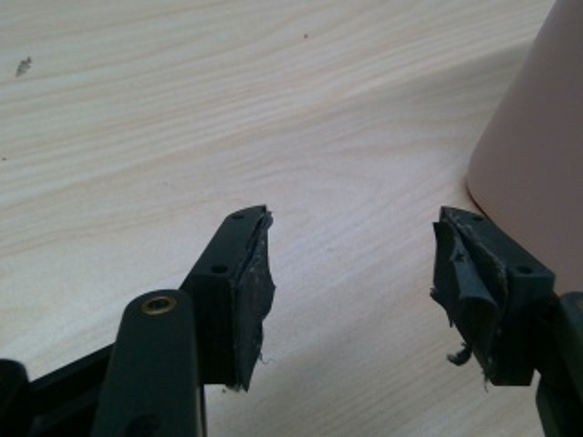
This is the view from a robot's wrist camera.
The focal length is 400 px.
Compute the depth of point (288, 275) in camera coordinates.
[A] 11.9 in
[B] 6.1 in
[B] 6.1 in
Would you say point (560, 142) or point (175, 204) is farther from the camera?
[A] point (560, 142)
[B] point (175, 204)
[B] point (175, 204)
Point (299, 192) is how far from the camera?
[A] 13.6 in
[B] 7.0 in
[B] 7.0 in
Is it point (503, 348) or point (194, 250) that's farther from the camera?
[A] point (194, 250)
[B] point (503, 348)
[A] point (194, 250)
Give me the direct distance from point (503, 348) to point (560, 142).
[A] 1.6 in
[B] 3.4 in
[B] 3.4 in
